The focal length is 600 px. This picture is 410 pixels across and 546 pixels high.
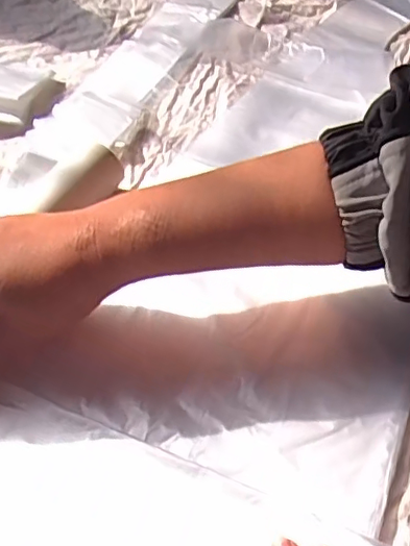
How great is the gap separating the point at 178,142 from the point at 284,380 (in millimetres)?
217

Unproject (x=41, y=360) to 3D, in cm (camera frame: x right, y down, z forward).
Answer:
(-8.9, 4.7, 34.7)

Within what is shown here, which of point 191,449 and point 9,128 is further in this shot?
point 9,128

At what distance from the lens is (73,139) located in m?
0.465

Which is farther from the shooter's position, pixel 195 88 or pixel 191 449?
pixel 195 88

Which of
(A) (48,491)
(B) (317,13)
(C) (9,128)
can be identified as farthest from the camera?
(B) (317,13)

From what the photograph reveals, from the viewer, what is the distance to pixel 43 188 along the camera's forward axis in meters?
0.435

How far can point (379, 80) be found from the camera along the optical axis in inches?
18.33

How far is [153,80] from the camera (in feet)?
1.680

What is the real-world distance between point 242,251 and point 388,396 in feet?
0.376

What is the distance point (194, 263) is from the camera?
0.315 meters

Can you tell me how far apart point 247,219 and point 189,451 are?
12.5 centimetres

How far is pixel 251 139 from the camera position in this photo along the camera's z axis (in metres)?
0.463

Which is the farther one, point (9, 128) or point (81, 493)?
point (9, 128)

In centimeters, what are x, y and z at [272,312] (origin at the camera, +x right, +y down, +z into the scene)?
(4.2, 2.4, 36.9)

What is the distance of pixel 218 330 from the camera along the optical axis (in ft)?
1.195

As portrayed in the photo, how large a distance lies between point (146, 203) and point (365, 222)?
4.38 inches

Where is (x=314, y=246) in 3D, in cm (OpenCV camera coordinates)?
(5.6, -1.4, 30.6)

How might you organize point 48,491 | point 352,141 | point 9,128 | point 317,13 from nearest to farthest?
1. point 352,141
2. point 48,491
3. point 9,128
4. point 317,13

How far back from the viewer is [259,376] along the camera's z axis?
34.5 centimetres

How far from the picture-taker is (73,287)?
31.2cm

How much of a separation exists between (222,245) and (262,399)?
91 mm

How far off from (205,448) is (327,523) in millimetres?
71
